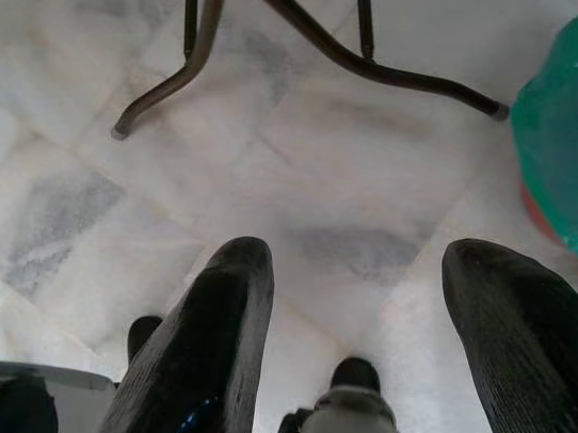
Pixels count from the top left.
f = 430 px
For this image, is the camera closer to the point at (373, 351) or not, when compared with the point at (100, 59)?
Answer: Yes.
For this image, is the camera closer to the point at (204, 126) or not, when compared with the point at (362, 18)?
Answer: No.
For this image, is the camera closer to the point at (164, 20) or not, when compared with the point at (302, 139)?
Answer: No.
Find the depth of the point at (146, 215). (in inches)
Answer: 28
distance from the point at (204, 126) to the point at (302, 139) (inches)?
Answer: 7
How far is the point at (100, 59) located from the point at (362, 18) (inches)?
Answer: 21
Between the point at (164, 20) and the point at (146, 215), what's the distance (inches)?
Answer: 15
